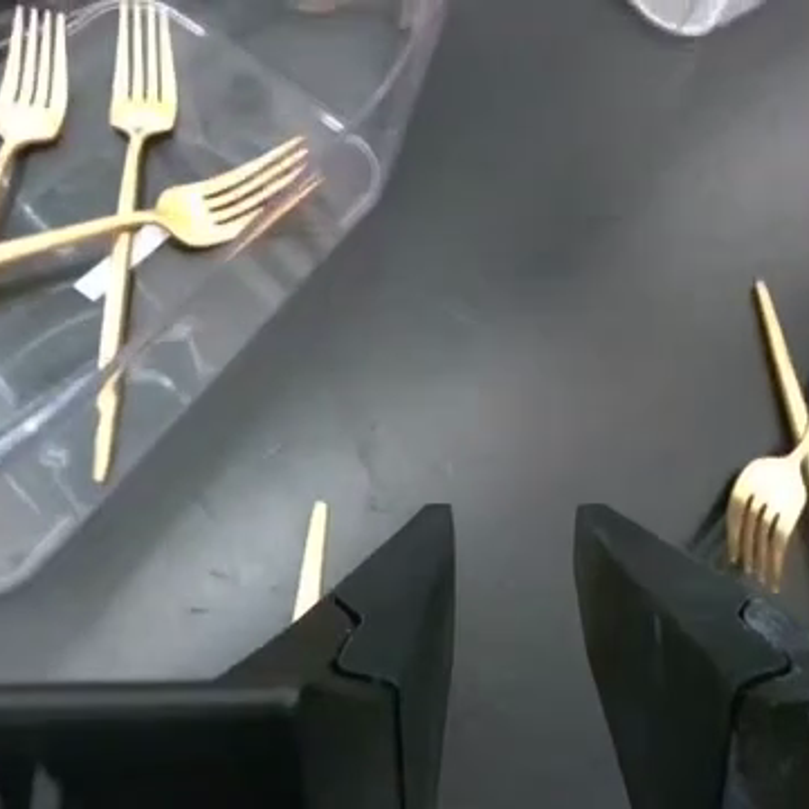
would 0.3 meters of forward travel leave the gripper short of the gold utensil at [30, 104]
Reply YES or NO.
NO.
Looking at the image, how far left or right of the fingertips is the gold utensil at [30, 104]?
0.171 meters to the left.
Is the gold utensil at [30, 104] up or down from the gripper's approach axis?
Up.
